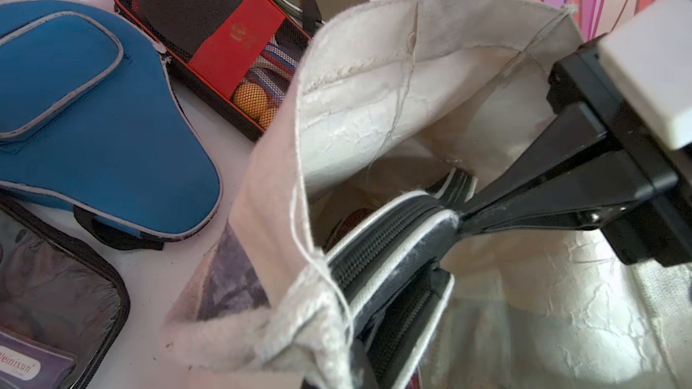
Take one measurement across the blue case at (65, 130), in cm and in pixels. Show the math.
Physical size ~ 19.9 cm
Endpoints: (30, 199), (123, 19)
Apparent size = sqrt((123 - 30)**2 + (199 - 19)**2) = 203 px
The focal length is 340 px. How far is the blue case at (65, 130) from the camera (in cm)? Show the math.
Distance = focal length * physical size / apparent size = 340 * 19.9 / 203 = 33.3 cm
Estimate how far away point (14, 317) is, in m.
0.26
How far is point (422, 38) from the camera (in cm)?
16.4
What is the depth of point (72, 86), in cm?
32.9
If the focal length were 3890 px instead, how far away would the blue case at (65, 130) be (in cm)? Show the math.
Distance = focal length * physical size / apparent size = 3890 * 19.9 / 203 = 381.3 cm
